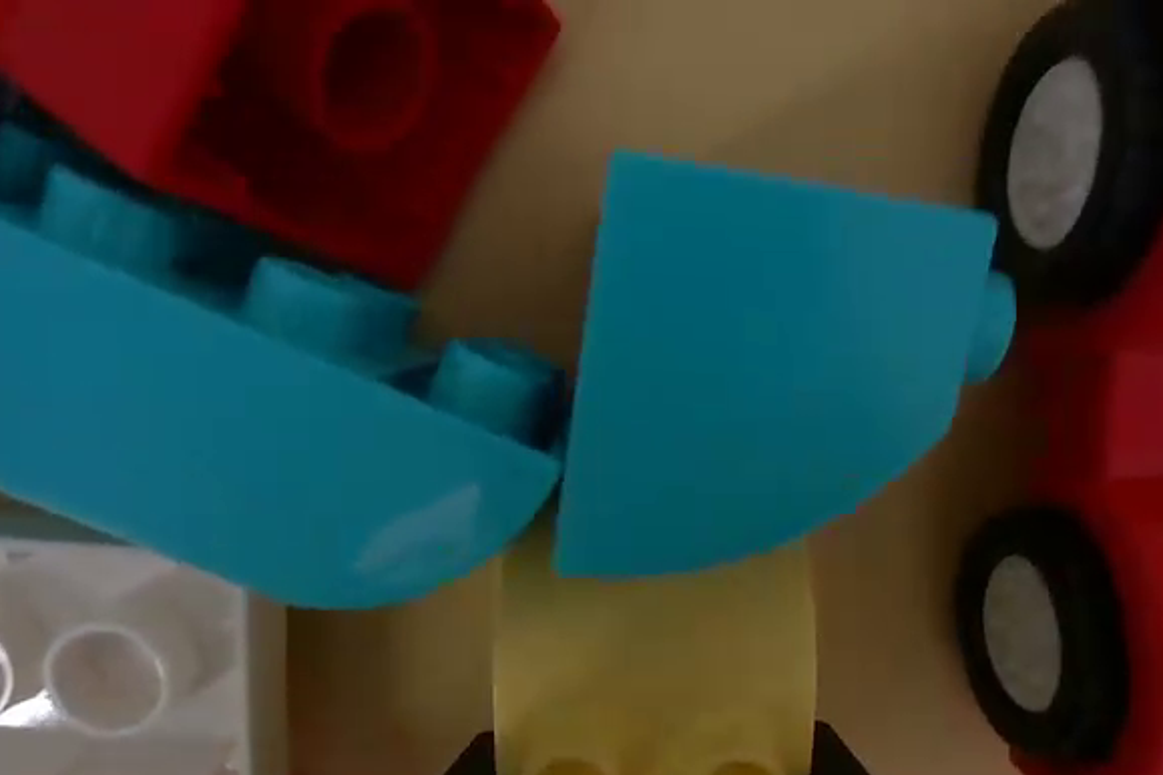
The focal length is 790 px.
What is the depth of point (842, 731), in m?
0.102
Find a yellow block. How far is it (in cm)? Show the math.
Pixel: (655, 697)
Edges: (499, 744), (810, 744)
Size in the image = 810 - 499 = 311 px
Actual size ≈ 3.0 cm
Distance = focal length × actual size / size in the image = 790 × 3.0 / 311 = 7.6 cm
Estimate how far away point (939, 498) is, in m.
0.096
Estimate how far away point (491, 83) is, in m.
0.078
